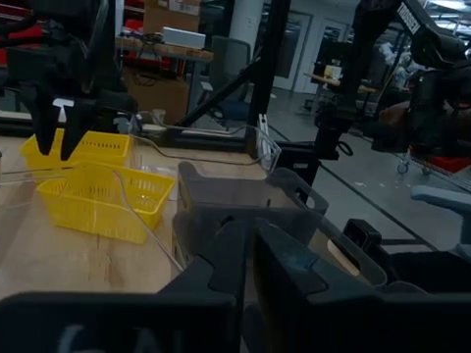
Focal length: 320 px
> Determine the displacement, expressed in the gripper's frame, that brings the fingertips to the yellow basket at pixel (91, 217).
You'd move 18.5 cm left, 13.4 cm down and 27.8 cm forward.
